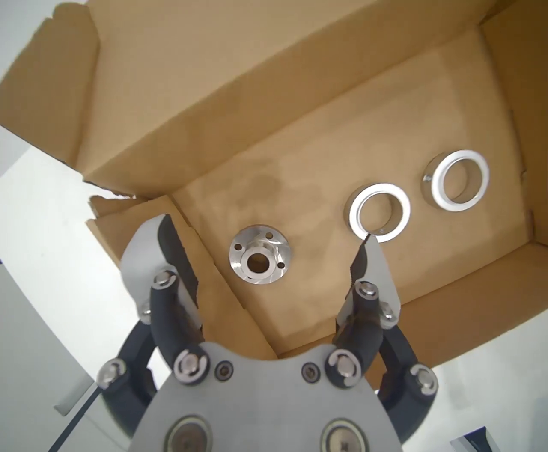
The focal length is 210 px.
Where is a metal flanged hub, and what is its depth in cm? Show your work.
Position in the image: (259, 254)
Edges: (229, 254), (290, 254)
Span in pixels = 290 - 229 = 61 px
Physical span: about 5.4 cm
Distance from the camera = focal length * physical span / span in pixels = 210 * 5.4 / 61 = 18.6 cm
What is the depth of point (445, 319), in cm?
16.7
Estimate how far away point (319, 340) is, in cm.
21.3
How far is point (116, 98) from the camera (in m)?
0.140
